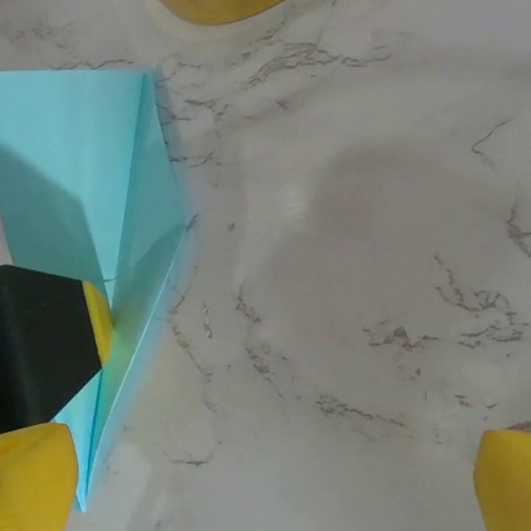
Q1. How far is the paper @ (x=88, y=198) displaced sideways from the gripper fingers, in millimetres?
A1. left 88 millimetres

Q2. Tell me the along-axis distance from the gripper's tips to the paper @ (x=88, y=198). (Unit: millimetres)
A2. 154 millimetres

